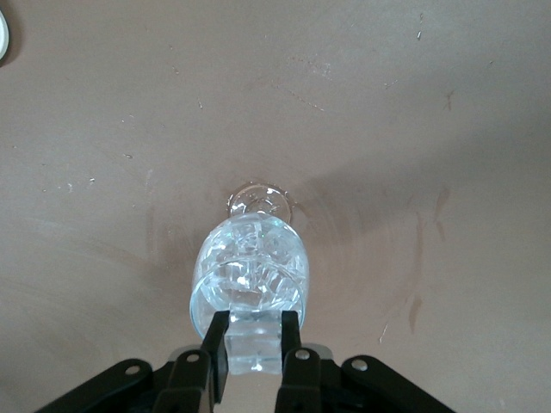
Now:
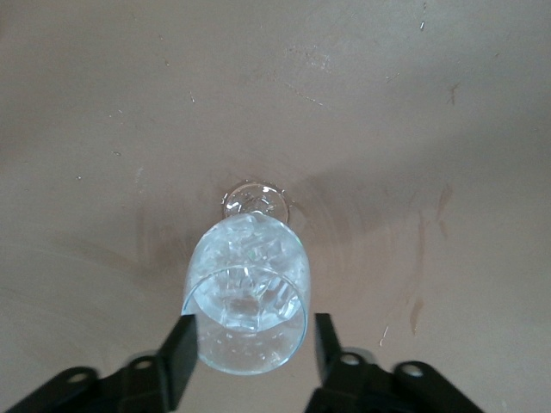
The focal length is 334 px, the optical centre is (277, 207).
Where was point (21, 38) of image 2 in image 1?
[41, 49]
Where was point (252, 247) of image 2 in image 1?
[255, 243]
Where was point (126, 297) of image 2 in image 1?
[135, 293]
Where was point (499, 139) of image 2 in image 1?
[495, 143]
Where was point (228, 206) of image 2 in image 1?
[233, 206]
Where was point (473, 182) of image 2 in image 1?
[469, 185]
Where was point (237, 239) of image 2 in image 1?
[241, 235]
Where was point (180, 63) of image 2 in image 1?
[189, 71]
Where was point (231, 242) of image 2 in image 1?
[235, 238]
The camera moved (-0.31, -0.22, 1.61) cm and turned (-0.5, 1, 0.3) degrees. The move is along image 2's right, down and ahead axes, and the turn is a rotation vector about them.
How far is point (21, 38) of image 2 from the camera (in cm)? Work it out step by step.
Same point in image 1: (41, 49)
Lens distortion: small
With the camera's turn undone = (41, 49) rotated by (0.5, -1, -0.3) degrees = (30, 45)
Disparity in x = 30 - 21 = 9 px, too small to triangulate
Estimated depth ~ 30.7 cm
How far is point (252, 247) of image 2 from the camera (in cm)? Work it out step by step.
Same point in image 1: (255, 243)
Lens distortion: small
With the camera's turn undone = (255, 243) rotated by (0.5, -1, -0.3) degrees = (249, 240)
Disparity in y = 240 - 247 = -7 px, too small to triangulate
Estimated depth ~ 20.9 cm
